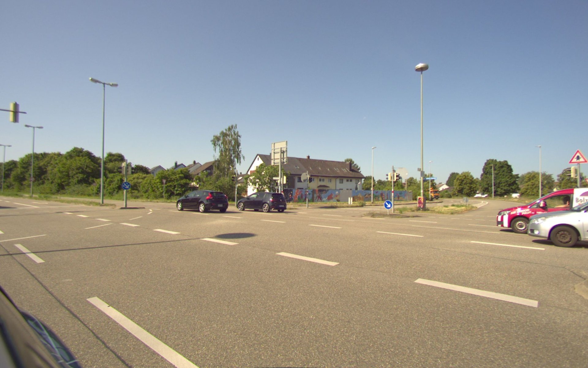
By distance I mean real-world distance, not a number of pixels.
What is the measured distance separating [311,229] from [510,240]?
6.18 m

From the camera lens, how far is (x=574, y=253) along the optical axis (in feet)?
23.6

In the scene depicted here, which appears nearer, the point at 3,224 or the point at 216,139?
the point at 3,224

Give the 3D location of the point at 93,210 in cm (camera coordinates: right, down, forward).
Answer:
(-1302, 181, 2030)

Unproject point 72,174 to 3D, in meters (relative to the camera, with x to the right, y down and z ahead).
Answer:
(-51.01, -1.93, 71.82)

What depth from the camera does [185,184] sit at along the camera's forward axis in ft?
157

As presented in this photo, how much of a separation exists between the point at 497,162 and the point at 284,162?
2932 inches

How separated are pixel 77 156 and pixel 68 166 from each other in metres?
4.93

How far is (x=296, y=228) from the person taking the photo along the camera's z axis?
436 inches

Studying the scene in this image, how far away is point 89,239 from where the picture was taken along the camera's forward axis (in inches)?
348

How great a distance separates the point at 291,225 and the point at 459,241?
5.91m

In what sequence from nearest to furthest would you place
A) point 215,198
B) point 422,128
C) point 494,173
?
1. point 215,198
2. point 422,128
3. point 494,173

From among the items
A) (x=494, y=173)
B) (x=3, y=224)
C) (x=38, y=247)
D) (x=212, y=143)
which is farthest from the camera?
(x=494, y=173)

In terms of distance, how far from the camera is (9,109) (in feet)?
59.6

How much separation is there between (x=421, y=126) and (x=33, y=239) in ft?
85.9

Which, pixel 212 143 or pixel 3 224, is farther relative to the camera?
pixel 212 143

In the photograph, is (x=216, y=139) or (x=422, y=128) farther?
(x=216, y=139)

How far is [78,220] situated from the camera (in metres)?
14.2

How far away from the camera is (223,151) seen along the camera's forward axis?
2115 inches

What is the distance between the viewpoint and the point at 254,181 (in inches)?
1825

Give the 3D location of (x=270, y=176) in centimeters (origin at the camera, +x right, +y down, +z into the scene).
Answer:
(-275, -93, 4512)

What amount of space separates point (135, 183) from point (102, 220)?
162ft

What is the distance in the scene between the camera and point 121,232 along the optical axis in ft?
32.7
